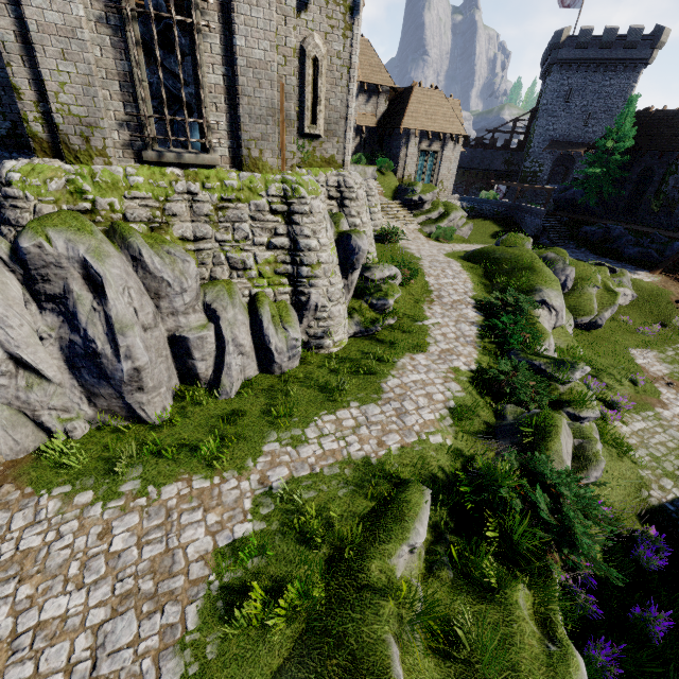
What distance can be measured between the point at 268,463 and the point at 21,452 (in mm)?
5066

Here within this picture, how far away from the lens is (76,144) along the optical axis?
749cm

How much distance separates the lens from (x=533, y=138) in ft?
155

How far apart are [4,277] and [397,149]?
2982 cm

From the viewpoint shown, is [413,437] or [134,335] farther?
[413,437]

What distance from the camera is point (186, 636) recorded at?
4719 mm

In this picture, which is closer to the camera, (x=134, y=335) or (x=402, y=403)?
(x=134, y=335)

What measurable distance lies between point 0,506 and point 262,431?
4887mm

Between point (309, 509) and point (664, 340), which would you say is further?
point (664, 340)

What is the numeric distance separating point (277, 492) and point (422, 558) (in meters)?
2.91

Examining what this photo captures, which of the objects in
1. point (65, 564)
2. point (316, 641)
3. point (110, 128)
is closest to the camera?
point (316, 641)

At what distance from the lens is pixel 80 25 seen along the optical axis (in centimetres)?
670

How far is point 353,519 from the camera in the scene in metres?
6.29

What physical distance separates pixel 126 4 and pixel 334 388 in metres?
9.36

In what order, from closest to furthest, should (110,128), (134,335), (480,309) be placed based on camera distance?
(134,335) → (110,128) → (480,309)

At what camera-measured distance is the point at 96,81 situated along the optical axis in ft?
23.5

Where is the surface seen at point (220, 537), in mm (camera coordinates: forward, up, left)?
(5887, -3431, 2070)

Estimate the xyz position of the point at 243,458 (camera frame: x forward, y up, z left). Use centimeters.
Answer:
(733, -258, 207)

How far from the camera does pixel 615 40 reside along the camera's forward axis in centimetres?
4016

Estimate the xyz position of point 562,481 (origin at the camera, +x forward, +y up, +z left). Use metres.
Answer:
(6.64, -2.77, -4.37)

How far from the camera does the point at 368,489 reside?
6883 mm

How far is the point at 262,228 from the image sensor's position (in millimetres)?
9500

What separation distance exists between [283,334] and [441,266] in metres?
11.4
